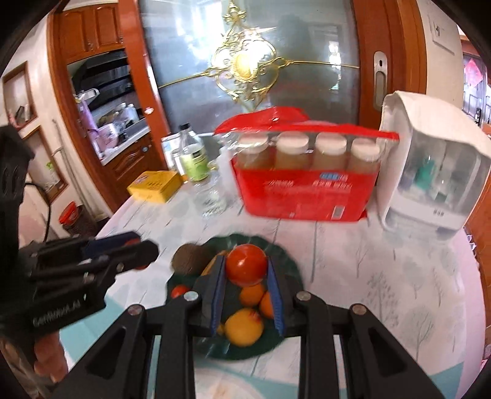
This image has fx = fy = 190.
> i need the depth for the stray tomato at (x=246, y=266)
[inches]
4.1 inches
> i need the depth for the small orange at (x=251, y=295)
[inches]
10.5 inches
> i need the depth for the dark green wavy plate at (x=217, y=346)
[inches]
9.2 inches
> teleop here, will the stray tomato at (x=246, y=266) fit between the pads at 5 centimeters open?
yes
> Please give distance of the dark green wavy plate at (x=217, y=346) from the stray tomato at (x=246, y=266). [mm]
225 millimeters
